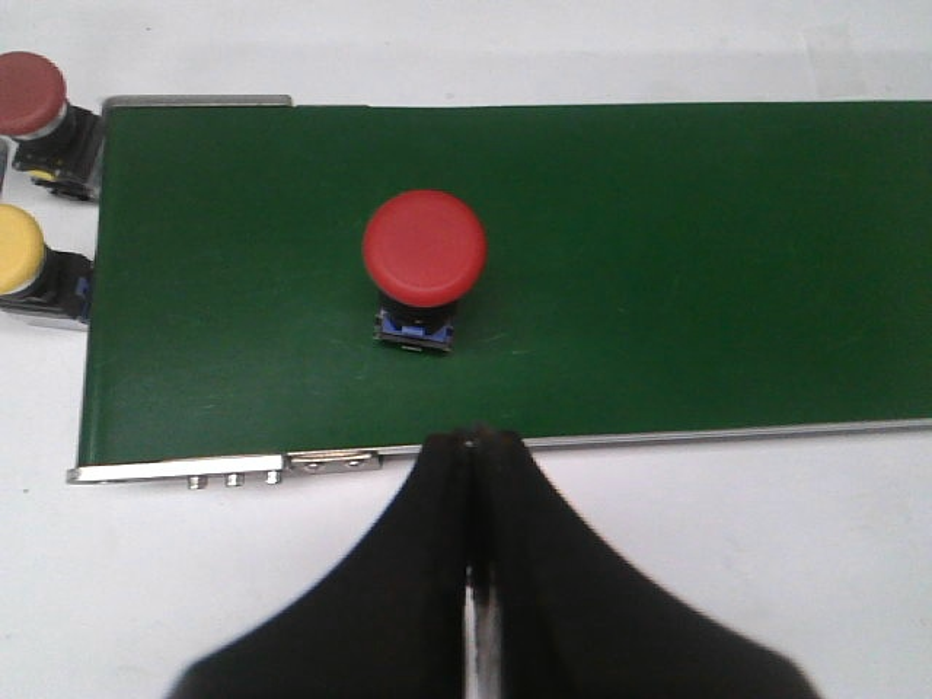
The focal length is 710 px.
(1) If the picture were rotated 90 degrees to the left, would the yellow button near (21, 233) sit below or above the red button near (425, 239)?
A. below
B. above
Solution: A
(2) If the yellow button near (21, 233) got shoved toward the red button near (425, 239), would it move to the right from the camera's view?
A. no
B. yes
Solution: B
